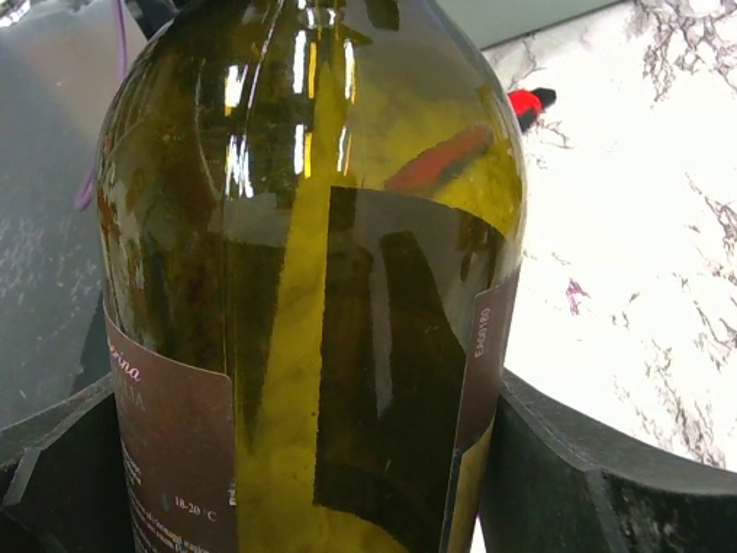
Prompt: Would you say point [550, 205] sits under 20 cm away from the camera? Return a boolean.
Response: false

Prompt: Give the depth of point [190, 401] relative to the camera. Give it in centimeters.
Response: Seen from the camera, point [190, 401] lies at a depth of 7.7 cm.

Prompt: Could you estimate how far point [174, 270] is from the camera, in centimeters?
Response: The distance between the lens and point [174, 270] is 7.2 cm.

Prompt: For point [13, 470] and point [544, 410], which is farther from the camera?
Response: Depth comparison of point [13, 470] and point [544, 410]: the farther is point [544, 410].

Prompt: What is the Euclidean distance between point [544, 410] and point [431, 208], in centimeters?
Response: From point [544, 410] to point [431, 208] it is 4.7 cm.

